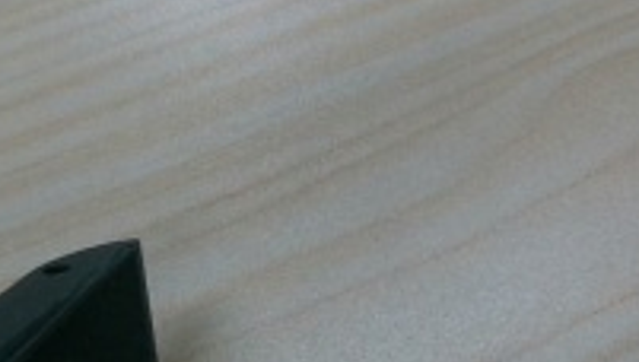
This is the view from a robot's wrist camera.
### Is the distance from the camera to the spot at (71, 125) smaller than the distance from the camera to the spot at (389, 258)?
no

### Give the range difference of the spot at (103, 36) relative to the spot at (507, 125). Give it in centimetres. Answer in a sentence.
It's 2.1 cm deeper.

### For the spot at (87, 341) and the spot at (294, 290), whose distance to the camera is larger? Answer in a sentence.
The spot at (294, 290) lies farther out.

